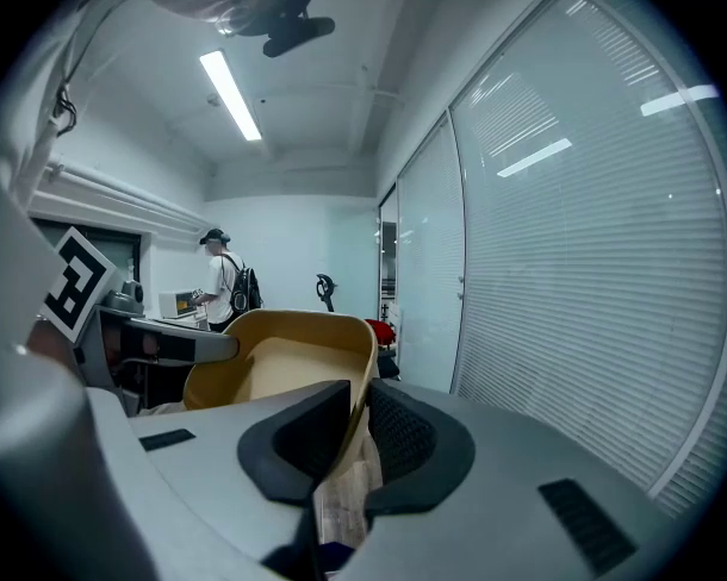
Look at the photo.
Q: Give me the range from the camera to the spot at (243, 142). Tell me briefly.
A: Somewhere near 1987 millimetres.
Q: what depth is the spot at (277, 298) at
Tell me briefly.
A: Somewhere near 2658 millimetres.
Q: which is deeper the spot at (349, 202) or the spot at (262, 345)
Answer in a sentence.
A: The spot at (349, 202) is further away.
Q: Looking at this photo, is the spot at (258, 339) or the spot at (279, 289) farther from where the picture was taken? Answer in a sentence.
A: That would be the spot at (279, 289).
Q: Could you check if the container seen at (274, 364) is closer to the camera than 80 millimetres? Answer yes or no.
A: no
